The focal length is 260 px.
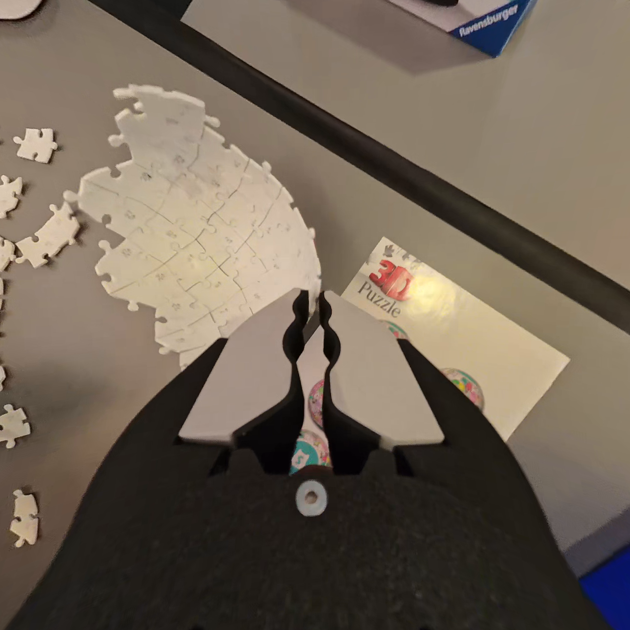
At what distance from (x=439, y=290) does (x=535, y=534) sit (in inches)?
6.19

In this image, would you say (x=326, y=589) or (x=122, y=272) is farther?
(x=122, y=272)

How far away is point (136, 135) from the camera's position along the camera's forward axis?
132 millimetres

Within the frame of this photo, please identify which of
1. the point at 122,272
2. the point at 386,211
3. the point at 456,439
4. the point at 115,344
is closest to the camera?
the point at 456,439

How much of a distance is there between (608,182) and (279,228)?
21.8 centimetres

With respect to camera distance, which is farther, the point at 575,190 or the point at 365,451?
the point at 575,190

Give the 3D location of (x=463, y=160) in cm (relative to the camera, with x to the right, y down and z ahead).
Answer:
(10.4, -10.8, 18.5)

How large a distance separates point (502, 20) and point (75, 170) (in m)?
0.33

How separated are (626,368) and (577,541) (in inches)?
4.67

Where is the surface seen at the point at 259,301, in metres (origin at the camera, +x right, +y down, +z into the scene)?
(-0.036, -0.009, 0.173)

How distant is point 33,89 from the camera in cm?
22.7

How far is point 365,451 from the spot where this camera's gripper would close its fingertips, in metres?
0.09

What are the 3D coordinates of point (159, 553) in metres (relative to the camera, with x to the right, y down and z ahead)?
(-0.025, 0.038, 0.042)

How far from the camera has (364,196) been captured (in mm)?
194

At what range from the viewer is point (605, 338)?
17.4 cm

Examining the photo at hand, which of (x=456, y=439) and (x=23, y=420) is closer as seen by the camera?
(x=456, y=439)

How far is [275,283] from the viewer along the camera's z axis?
0.17 meters

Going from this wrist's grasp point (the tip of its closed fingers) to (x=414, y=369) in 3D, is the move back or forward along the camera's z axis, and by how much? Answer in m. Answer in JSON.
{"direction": "back", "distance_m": 0.061}

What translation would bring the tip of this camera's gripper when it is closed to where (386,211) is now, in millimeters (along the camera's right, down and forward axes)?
(52, -65, 49)

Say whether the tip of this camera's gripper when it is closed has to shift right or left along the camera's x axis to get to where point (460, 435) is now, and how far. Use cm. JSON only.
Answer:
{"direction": "right", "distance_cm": 3.6}

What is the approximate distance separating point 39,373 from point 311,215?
0.27 meters

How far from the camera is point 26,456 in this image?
22.6 cm

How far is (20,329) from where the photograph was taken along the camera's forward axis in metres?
0.23

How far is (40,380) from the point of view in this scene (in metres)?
0.23

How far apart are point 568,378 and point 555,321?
39 mm

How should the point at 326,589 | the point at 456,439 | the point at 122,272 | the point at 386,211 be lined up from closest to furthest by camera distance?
the point at 326,589
the point at 456,439
the point at 122,272
the point at 386,211

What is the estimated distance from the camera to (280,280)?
16.2 centimetres
